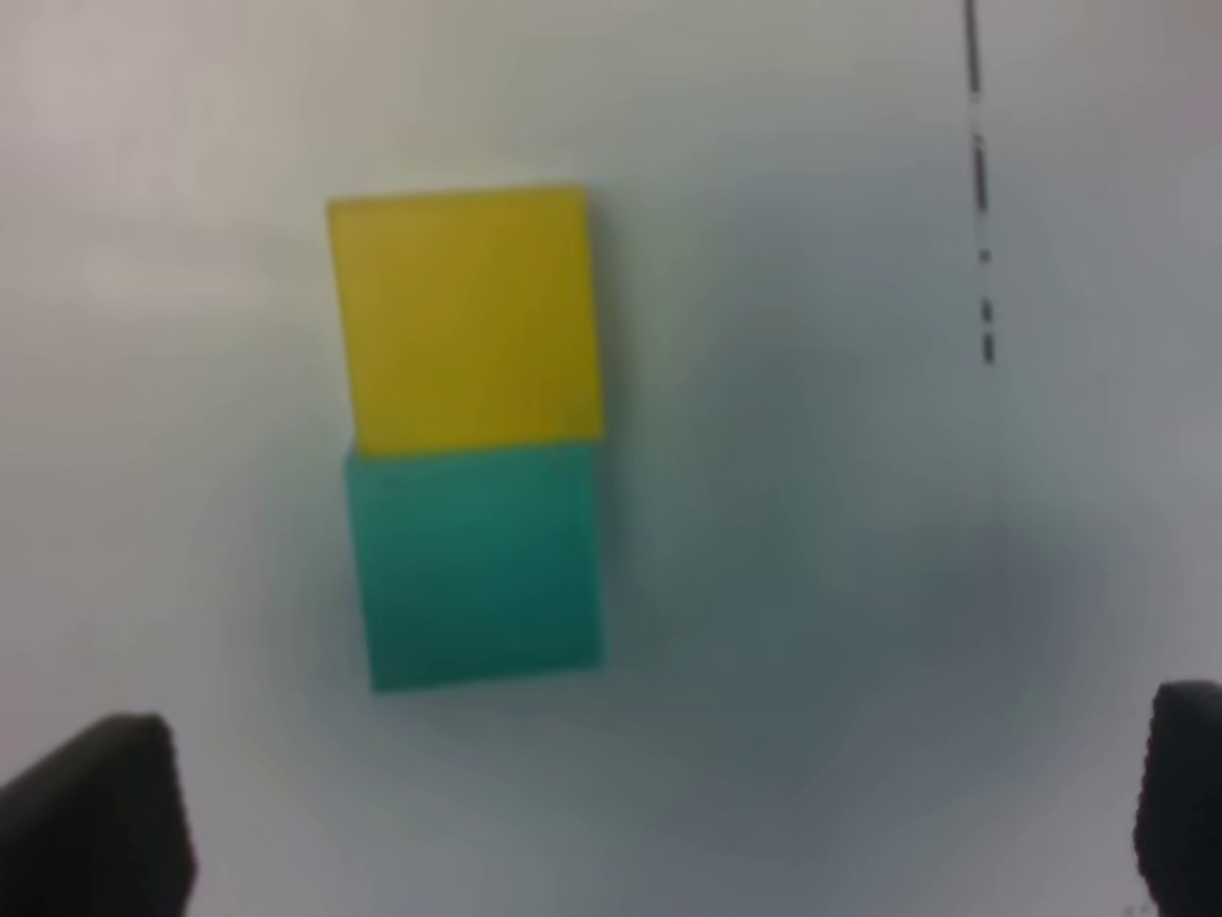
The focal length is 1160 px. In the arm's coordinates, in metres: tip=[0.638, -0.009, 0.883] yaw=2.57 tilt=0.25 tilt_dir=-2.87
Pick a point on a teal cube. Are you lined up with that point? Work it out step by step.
Teal cube: pixel (478, 543)
Going straight down, the gripper lands at: (533, 530)
Offset right in the image ≈ -0.010 m
Offset up in the image ≈ -0.002 m
Image right, in the arm's axes = (cos(yaw), sin(yaw)) = (cos(2.57), sin(2.57)) = (-0.841, 0.541)
Image up, in the arm's axes = (-sin(yaw), cos(yaw)) = (-0.541, -0.841)
Move = offset right · image right + offset up · image up = -0.010 · (-0.841, 0.541) + (-0.002) · (-0.541, -0.841) = (0.009, -0.004) m
Goal = tip + move = (0.638, -0.009) + (0.009, -0.004) = (0.647, -0.013) m
Distance to move = √(0.009² + (-0.004)²) = 0.010 m
Lined up (within 0.02 m)? 0.010 < 0.02, so yes
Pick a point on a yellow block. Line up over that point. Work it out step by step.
Yellow block: pixel (464, 287)
Going straight down, the gripper lands at: (533, 530)
Offset right in the image ≈ -0.011 m
Offset up in the image ≈ 0.042 m
Image right, in the arm's axes = (cos(yaw), sin(yaw)) = (cos(2.57), sin(2.57)) = (-0.841, 0.541)
Image up, in the arm's axes = (-sin(yaw), cos(yaw)) = (-0.541, -0.841)
Move = offset right · image right + offset up · image up = -0.011 · (-0.841, 0.541) + 0.042 · (-0.541, -0.841) = (-0.013, -0.041) m
Goal = tip + move = (0.638, -0.009) + (-0.013, -0.041) = (0.625, -0.050) m
Distance to move = √((-0.013)² + (-0.041)²) = 0.043 m
Lined up already (within 0.02 m)? 0.043 ≥ 0.02, so no
